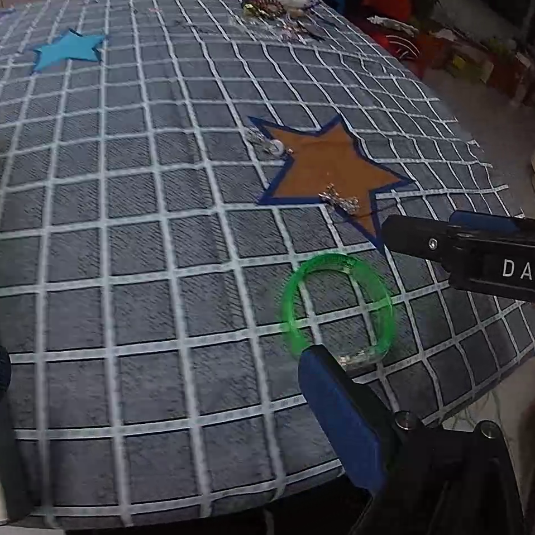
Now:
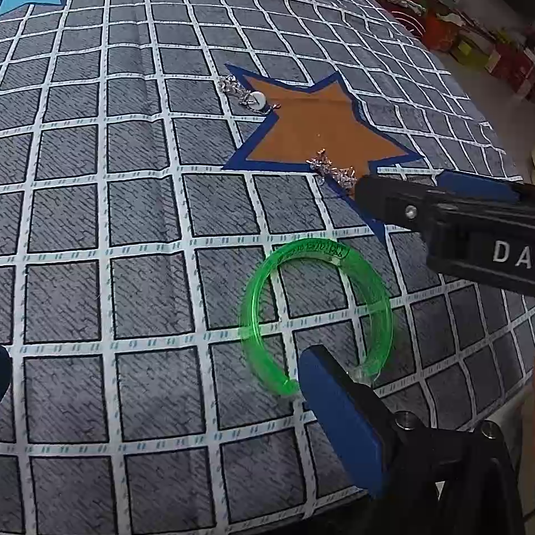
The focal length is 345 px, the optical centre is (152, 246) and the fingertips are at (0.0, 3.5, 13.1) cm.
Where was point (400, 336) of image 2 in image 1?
[402, 325]
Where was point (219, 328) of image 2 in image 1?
[265, 324]
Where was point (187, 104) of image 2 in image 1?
[222, 153]
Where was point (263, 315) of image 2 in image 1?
[296, 314]
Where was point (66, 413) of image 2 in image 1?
[153, 397]
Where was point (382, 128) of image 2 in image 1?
[379, 160]
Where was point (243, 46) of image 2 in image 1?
[260, 97]
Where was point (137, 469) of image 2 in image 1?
[210, 437]
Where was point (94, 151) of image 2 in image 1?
[154, 194]
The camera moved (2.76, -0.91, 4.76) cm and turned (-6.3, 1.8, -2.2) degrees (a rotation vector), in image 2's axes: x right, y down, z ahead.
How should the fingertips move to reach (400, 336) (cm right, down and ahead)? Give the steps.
Match in image 1: (402, 325)
Lens distortion: too large to triangulate
Estimated depth ≈ 14.2 cm
Right of the camera ≈ 13.0 cm
Down from the camera ≈ 4.7 cm
Offset = (right, down, depth) - fingertips = (13.0, 4.7, 14.2) - (0.0, 3.5, 13.1) = (13.0, 1.2, 1.1) cm
Would the fingertips close on that exact spot? no
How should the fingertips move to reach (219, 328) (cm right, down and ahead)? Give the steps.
Match in image 1: (265, 324)
Lens distortion: too large to triangulate
Estimated depth ≈ 14.3 cm
Right of the camera = (x - centre x) · depth / focal length = (219 - 152) · 14.3 / 345 = 2.8 cm
Down from the camera = (y - centre y) · depth / focal length = (328 - 246) · 14.3 / 345 = 3.4 cm
Offset = (right, down, depth) - fingertips = (2.8, 3.4, 14.3) - (0.0, 3.5, 13.1) = (2.8, -0.1, 1.2) cm
Would the fingertips close on that exact spot? maybe
